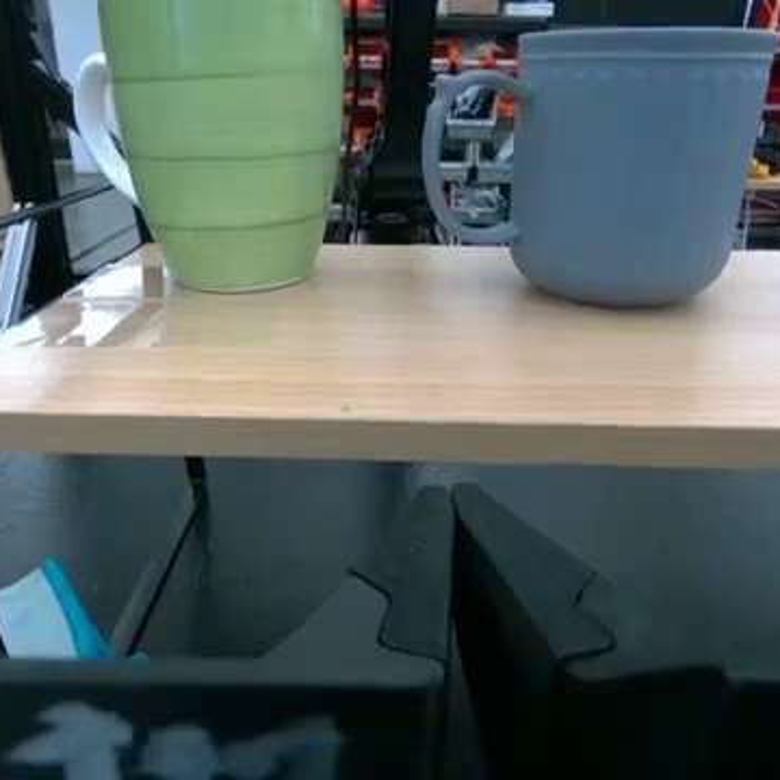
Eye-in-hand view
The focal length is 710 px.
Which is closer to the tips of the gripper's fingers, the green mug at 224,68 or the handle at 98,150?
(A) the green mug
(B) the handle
(A)
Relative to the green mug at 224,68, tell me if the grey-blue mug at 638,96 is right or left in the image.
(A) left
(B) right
(B)
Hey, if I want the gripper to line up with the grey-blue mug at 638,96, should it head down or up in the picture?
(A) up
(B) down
(A)
